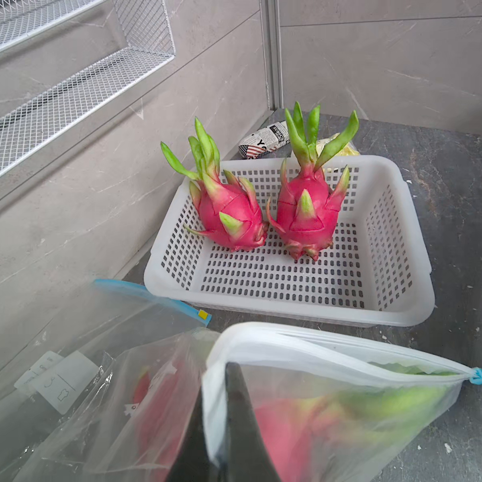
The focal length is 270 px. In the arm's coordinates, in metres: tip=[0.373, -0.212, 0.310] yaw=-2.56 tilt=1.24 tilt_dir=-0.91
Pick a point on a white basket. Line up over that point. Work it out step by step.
White basket: pixel (366, 283)
Where the gripper would land: (284, 467)
Gap right in the image: about 0.154 m
Gap up in the image: about 0.194 m
Image right, in the arm's axes = (cos(yaw), sin(yaw)) = (cos(-2.56), sin(-2.56)) = (-0.836, -0.549)
Image up, in the arm's axes = (-sin(yaw), cos(yaw)) = (0.549, -0.836)
Move = gap right * image right + gap up * image up = 0.154 * (-0.836, -0.549) + 0.194 * (0.549, -0.836) = (-0.022, -0.247) m
Goal = tip + move = (0.373, -0.212) + (-0.022, -0.247) = (0.351, -0.459) m
Length of the move = sqrt((-0.022)^2 + (-0.247)^2) = 0.248 m
Lined up before the move (within 0.02 m)? 0.248 >= 0.02, so no
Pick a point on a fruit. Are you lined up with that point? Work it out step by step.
Fruit: pixel (227, 206)
Where the gripper would land: (284, 467)
Gap right in the image: about -0.033 m
Gap up in the image: about 0.291 m
Image right, in the arm's axes = (cos(yaw), sin(yaw)) = (cos(-2.56), sin(-2.56)) = (-0.836, -0.549)
Image up, in the arm's axes = (-sin(yaw), cos(yaw)) = (0.549, -0.836)
Move = gap right * image right + gap up * image up = -0.033 * (-0.836, -0.549) + 0.291 * (0.549, -0.836) = (0.187, -0.225) m
Goal = tip + move = (0.373, -0.212) + (0.187, -0.225) = (0.560, -0.437) m
Length of the move = sqrt(0.187^2 + (-0.225)^2) = 0.293 m
Lined up (within 0.02 m)? 0.293 >= 0.02, so no
